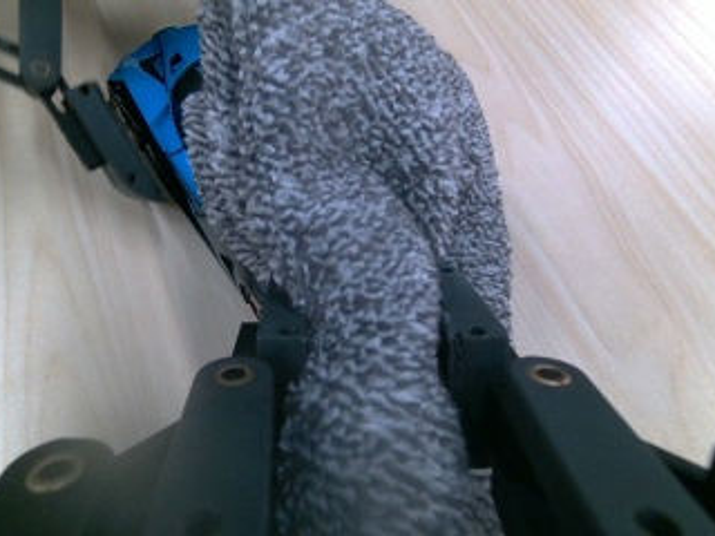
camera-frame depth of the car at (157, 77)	16.2cm
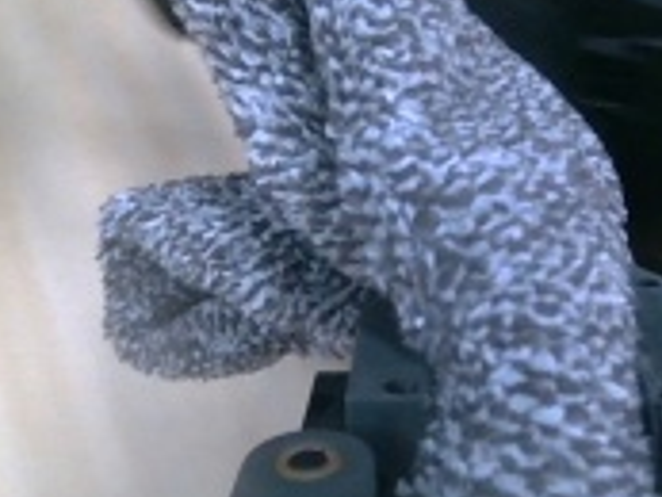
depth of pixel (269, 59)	10.7cm
